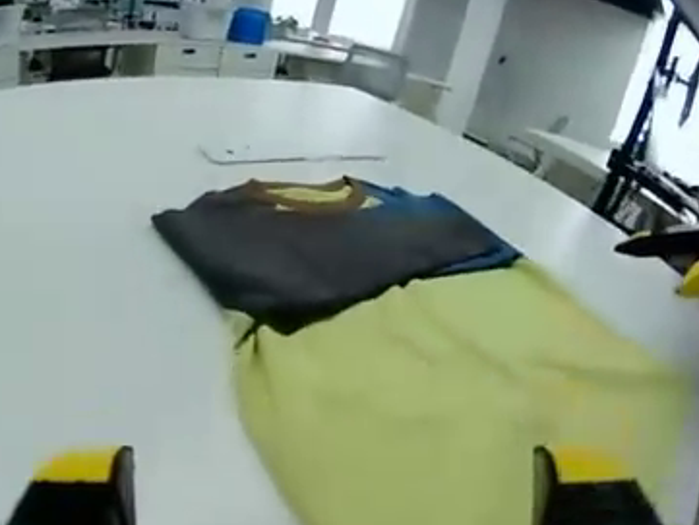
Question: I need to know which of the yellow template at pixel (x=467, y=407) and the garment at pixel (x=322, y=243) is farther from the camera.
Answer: garment

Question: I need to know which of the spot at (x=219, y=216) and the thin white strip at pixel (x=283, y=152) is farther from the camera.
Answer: thin white strip at pixel (x=283, y=152)

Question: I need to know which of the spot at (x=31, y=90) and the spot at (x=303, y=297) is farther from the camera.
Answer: spot at (x=31, y=90)

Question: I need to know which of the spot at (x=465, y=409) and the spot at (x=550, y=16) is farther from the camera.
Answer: spot at (x=550, y=16)

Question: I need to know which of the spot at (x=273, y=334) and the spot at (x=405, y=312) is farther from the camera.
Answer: spot at (x=405, y=312)

